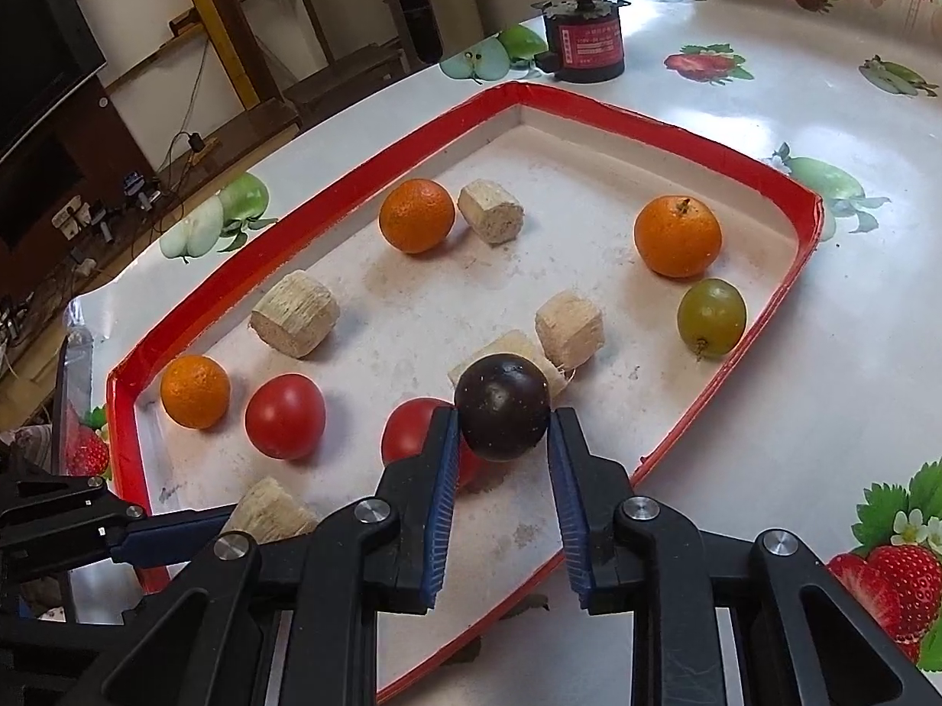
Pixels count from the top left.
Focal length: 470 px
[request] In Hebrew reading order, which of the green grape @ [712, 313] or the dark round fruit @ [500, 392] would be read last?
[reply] The dark round fruit
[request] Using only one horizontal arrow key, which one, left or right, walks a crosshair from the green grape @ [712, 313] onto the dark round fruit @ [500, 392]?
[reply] Left
